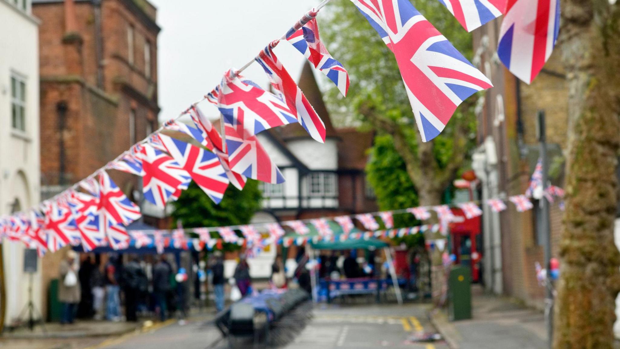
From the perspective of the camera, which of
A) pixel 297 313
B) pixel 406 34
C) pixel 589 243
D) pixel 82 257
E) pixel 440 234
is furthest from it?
pixel 82 257

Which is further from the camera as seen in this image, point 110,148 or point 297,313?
point 110,148

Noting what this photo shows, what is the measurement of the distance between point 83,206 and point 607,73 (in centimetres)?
653

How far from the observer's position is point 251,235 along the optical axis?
22984 millimetres

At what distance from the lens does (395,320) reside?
69.3ft

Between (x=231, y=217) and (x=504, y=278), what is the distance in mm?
12641

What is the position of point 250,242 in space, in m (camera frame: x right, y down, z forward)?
(-1.74, 2.00, 23.97)

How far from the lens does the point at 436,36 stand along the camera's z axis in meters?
3.68

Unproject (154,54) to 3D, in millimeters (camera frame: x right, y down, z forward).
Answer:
(-7276, -5636, 38375)

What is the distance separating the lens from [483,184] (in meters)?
32.8

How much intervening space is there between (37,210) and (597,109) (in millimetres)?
8462

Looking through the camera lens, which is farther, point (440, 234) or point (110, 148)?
point (110, 148)

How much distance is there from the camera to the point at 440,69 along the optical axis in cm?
368

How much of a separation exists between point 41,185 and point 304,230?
937 cm

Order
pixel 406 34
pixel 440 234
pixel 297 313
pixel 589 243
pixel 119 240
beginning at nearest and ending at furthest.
pixel 406 34, pixel 589 243, pixel 119 240, pixel 297 313, pixel 440 234

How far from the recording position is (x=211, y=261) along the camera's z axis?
26094 mm

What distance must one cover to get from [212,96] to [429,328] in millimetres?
14521

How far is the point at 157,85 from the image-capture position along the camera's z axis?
38438 mm

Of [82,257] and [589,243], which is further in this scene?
[82,257]

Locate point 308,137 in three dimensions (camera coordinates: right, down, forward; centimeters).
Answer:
(-9, -244, 5400)

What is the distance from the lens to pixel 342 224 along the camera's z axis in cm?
2158

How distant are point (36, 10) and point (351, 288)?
17.2 meters

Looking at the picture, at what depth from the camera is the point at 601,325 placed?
8.66m
